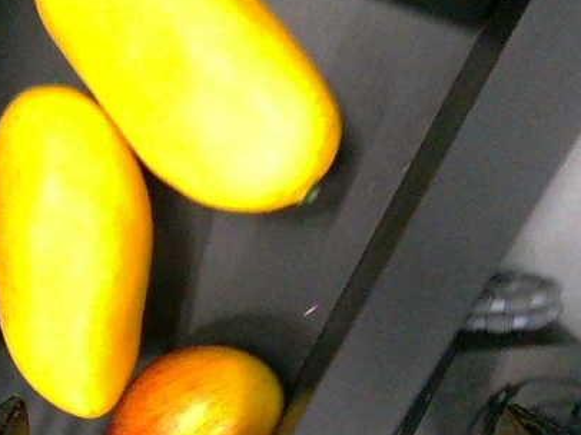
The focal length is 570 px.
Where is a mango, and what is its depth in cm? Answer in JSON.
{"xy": [69, 245], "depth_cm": 19.3}
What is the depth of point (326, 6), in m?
0.209
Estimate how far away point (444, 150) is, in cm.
15.9
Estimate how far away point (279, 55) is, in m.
0.172
